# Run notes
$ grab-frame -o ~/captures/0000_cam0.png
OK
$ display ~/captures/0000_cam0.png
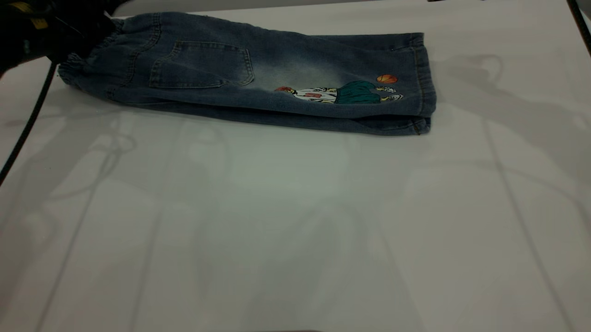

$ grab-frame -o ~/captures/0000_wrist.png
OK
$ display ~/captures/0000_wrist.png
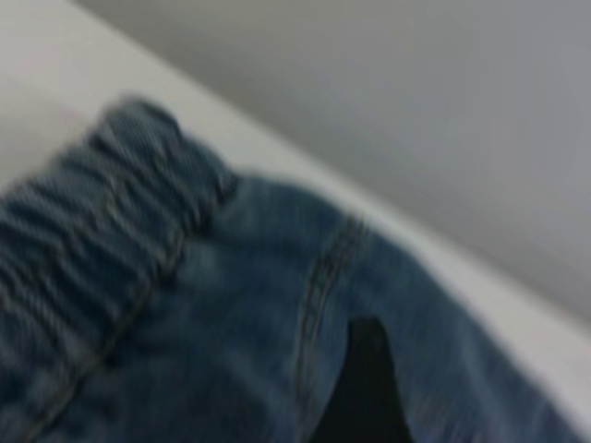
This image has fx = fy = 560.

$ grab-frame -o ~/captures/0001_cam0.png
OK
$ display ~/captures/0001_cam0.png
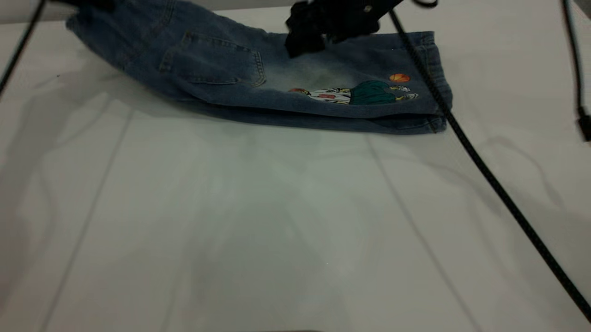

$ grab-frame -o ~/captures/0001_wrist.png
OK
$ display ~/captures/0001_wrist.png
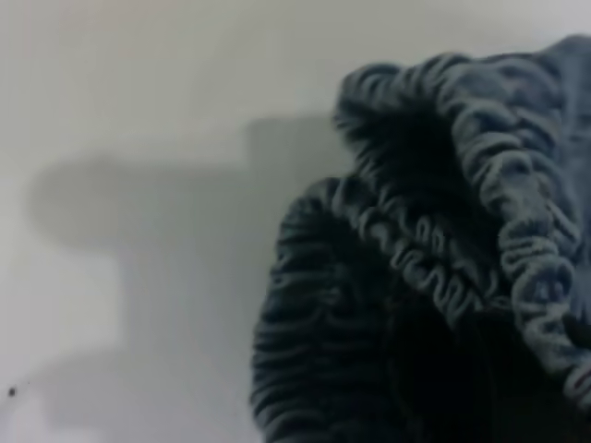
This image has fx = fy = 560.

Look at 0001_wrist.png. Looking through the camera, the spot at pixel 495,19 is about 23.0 cm away.
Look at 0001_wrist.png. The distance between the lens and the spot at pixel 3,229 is 17.4 cm.
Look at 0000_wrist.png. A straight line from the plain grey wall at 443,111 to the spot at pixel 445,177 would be 6.0 cm long.
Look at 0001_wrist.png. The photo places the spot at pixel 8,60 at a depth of 18.2 cm.
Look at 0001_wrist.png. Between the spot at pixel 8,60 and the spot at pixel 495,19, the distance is 18.0 cm.
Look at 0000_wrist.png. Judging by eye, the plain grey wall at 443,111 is 37.7 cm from the camera.
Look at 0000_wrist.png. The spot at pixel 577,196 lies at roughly 43.2 cm from the camera.
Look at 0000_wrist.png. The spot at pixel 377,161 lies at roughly 41.0 cm from the camera.
